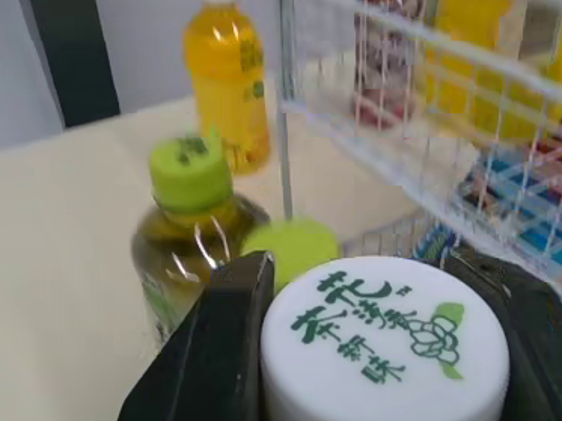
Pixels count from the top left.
### To nest the green cap at pixel (187, 165) onto the white cap at pixel (387, 364), which horizontal direction must the green cap at pixel (187, 165) move as the camera sees it: right or left?
Right.

### From the camera's view, would pushing the green cap at pixel (187, 165) on its right side make it slide toward the white cap at pixel (387, 364)?
No.

### In a depth map coloured red for near and blue for far, would the green cap at pixel (187, 165) be bluer than the white cap at pixel (387, 364)?
Yes.

### Rebuilding this photo as paper cutout layers, should the green cap at pixel (187, 165) be placed in front of the white cap at pixel (387, 364)?
No.

